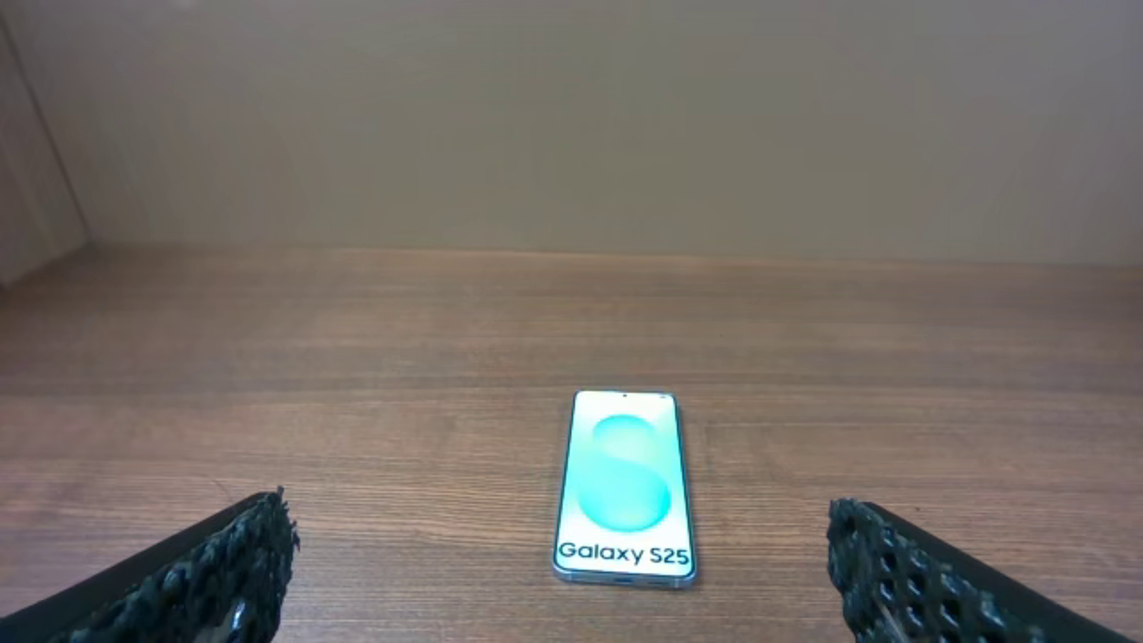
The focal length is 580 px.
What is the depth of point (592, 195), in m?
0.596
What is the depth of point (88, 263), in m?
0.594
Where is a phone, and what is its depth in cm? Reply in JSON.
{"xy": [625, 534], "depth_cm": 29.5}
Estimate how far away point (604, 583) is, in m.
0.279
